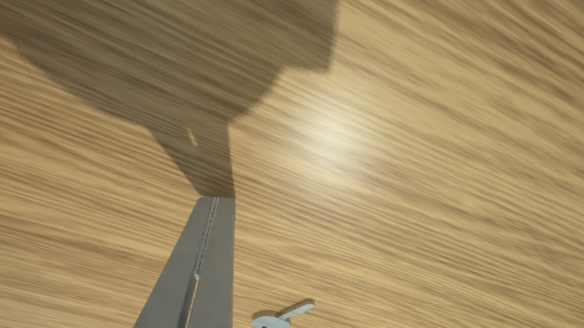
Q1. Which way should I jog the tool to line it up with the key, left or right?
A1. right

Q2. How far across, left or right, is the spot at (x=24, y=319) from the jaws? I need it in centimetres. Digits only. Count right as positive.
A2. -19.8

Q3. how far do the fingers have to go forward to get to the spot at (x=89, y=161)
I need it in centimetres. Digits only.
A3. 0.6

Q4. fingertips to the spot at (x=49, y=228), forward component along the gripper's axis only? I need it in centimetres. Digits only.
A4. 0.8

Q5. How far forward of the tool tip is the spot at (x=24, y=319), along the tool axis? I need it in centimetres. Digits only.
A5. 1.3

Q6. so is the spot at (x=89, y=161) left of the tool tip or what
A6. Yep

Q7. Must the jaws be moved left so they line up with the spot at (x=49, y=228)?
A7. Yep

